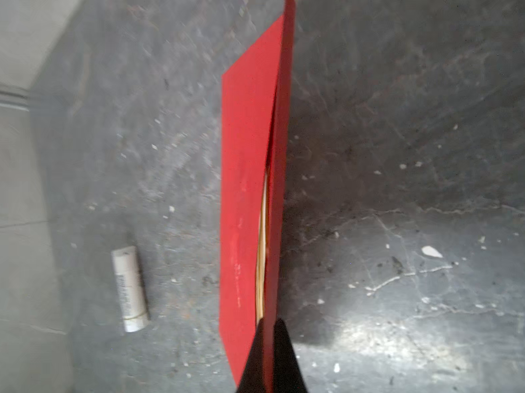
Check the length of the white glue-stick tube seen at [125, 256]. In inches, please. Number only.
3.9
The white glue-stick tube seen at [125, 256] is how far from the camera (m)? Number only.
0.283
